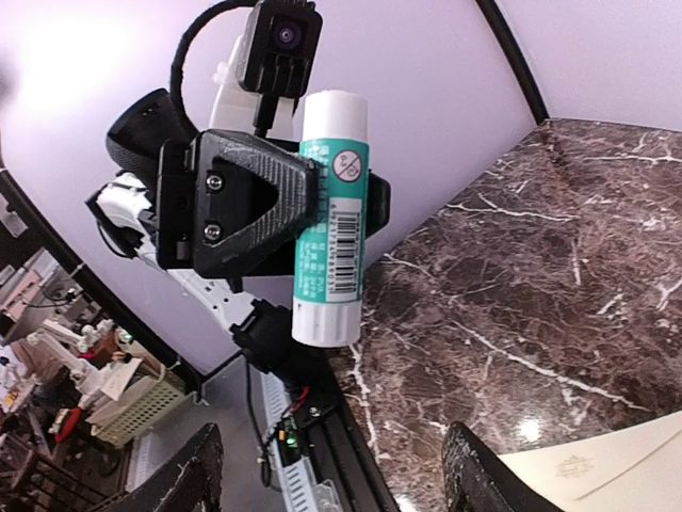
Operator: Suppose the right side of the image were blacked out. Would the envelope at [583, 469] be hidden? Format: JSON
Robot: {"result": "yes"}
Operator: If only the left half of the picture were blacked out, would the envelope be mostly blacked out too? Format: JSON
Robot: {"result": "no"}
